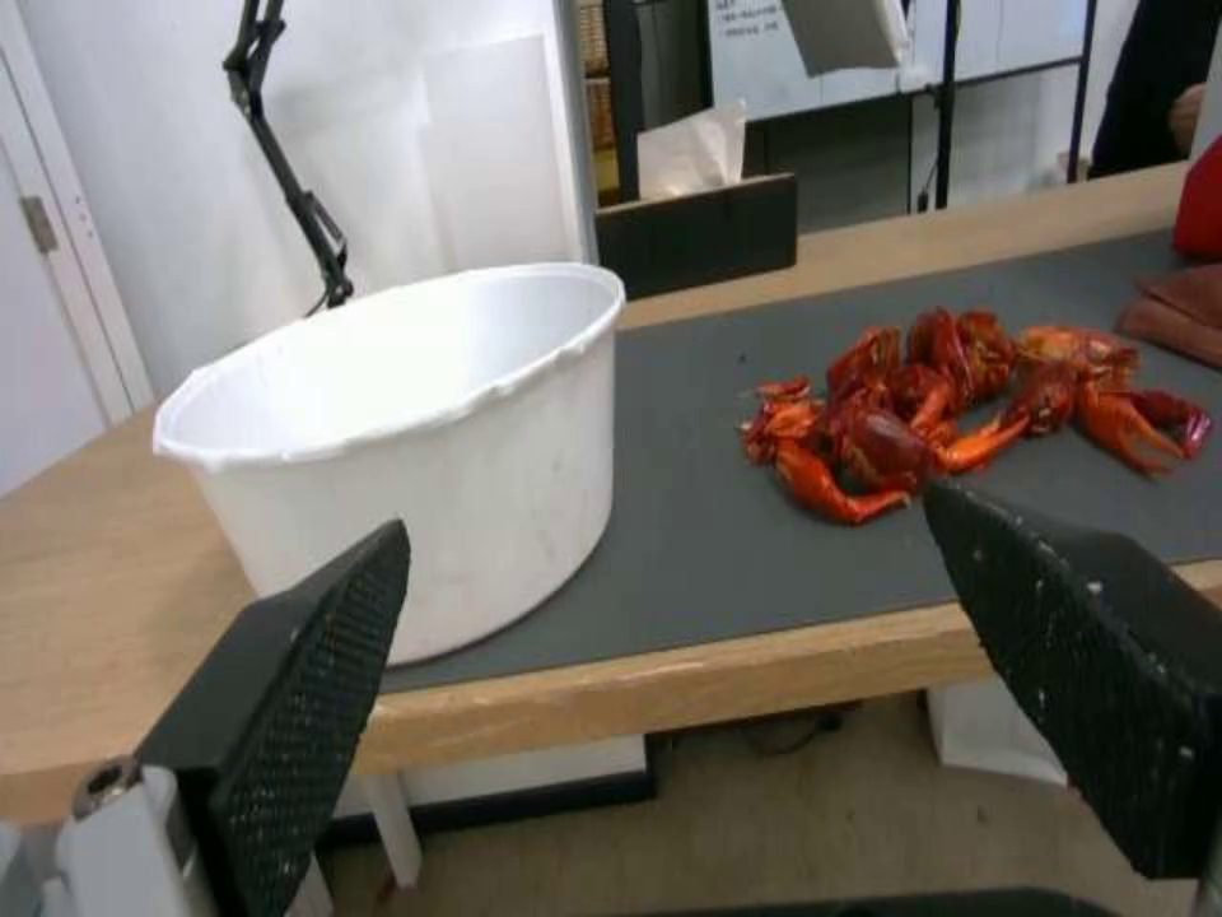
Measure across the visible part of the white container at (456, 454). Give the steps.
Actual size ≈ 17.9 cm
Edge pixels: (231, 540), (613, 395)
Size in pixels = √((613 - 231)² + (540 - 395)²) = 409 px
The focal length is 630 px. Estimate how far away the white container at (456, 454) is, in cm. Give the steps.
Distance = focal length · actual size / size in pixels = 630 · 17.9 / 409 = 27.6 cm
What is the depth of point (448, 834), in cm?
111.5
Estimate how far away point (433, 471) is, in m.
0.251
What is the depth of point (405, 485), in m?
0.250
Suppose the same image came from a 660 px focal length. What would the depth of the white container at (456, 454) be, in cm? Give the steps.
Distance = focal length · actual size / size in pixels = 660 · 17.9 / 409 = 28.9 cm
